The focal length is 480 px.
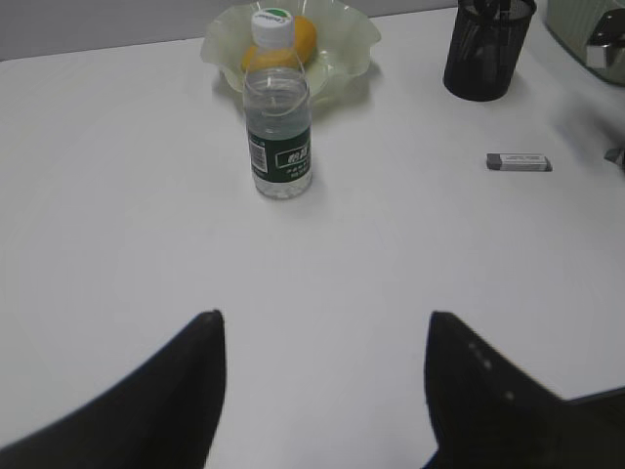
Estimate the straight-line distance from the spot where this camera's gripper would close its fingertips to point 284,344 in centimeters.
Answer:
26.3

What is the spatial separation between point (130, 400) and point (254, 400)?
0.29 metres

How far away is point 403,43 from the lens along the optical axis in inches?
26.06

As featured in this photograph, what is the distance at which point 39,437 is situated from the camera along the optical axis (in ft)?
0.22

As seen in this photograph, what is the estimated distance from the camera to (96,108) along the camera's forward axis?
57.4cm

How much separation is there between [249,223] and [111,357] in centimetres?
16.2

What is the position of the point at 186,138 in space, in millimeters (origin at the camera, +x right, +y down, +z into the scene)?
(-142, -88, 537)

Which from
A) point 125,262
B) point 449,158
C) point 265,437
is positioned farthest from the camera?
point 449,158

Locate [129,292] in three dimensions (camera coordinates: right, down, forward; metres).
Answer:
(-0.154, 0.064, 0.406)

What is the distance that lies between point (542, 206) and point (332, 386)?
0.27m

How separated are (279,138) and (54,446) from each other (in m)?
0.36

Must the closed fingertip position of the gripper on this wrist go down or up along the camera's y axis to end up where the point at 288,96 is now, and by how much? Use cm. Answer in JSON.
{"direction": "up", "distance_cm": 13.5}

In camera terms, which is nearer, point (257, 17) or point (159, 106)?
point (257, 17)

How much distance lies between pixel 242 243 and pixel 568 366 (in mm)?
280

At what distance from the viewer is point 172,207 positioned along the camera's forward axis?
0.47 metres

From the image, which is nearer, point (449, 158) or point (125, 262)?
point (125, 262)

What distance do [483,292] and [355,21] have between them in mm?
372

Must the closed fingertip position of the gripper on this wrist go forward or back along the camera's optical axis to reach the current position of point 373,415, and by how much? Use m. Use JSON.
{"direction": "forward", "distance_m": 0.218}

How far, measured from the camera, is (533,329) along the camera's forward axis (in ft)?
1.25

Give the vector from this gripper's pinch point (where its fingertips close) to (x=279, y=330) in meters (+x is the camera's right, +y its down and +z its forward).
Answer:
(-0.029, 0.055, 0.261)

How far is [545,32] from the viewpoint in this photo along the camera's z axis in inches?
26.61

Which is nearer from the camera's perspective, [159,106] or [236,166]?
[236,166]

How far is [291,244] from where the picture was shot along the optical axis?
0.44 metres

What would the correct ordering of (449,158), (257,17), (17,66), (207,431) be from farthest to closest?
(17,66)
(449,158)
(257,17)
(207,431)

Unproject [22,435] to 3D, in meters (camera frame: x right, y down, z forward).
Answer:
(-0.199, 0.150, 0.332)

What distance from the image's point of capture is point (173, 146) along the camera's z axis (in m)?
0.53

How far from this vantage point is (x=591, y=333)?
1.240 feet
